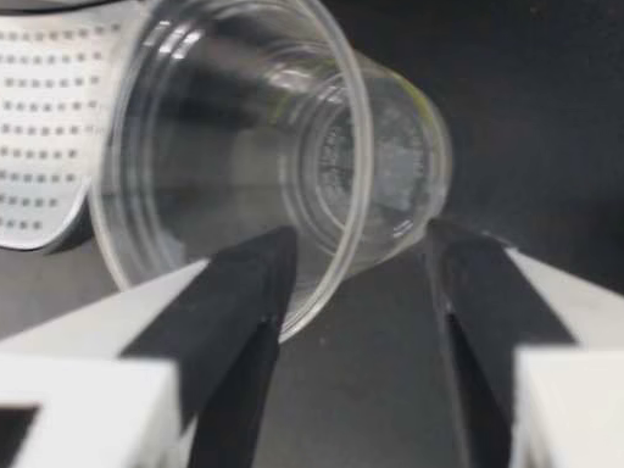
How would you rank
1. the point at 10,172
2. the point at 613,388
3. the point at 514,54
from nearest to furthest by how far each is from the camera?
the point at 613,388, the point at 514,54, the point at 10,172

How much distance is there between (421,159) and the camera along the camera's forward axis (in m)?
0.225

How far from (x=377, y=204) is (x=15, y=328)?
213 mm

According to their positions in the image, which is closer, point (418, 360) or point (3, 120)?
point (418, 360)

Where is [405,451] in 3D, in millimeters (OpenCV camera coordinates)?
(28, 65, 230)

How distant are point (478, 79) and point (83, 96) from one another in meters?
0.146

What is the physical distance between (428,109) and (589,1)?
0.169ft

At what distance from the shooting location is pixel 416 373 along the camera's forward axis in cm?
22.8

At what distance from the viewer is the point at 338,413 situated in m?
0.246

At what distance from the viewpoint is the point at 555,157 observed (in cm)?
20.2

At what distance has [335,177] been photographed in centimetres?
24.0

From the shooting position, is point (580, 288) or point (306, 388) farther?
point (306, 388)

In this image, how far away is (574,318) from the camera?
75mm

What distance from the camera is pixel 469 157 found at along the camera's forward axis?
8.53 inches

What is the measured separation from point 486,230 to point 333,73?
0.063 metres

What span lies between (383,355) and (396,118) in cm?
7.1

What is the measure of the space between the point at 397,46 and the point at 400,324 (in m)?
0.083

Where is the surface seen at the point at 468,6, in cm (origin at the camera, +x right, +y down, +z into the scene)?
(4.4, -6.4, 21.7)

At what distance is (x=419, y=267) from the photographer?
22.7 cm

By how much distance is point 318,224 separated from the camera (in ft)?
0.795

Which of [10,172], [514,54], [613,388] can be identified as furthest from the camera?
[10,172]

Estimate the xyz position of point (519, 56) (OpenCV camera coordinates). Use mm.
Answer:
(56, -48, 207)
